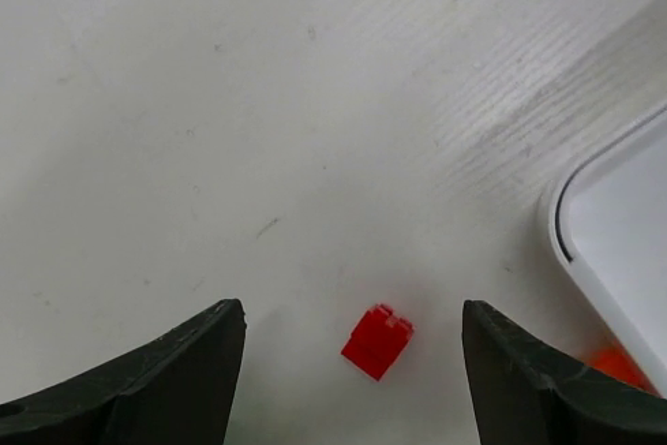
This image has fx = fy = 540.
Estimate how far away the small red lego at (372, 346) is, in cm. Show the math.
Physical size ~ 2.1 cm
Edge pixels: (357, 367), (396, 315)
Apparent size = sqrt((396 - 357)**2 + (367 - 315)**2) = 65 px
Distance = focal length * physical size / apparent size = 540 * 2.1 / 65 = 17.4 cm
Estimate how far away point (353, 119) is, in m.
0.18
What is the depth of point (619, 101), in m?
0.16
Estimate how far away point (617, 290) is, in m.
0.16
